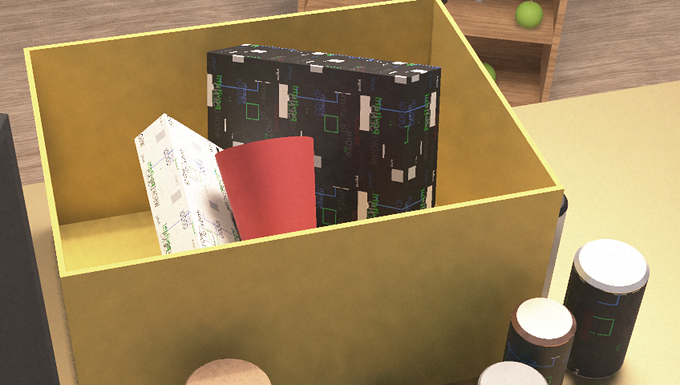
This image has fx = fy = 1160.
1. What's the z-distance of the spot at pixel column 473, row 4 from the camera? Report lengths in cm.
271.9 cm
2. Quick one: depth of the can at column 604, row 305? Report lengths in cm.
100.6 cm
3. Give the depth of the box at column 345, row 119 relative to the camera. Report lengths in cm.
99.3 cm
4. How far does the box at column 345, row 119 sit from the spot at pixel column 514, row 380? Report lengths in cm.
26.0 cm
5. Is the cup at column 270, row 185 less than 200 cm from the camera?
yes
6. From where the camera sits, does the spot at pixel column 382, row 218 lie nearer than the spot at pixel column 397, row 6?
yes
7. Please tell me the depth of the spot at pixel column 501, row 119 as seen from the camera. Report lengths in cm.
103.0 cm
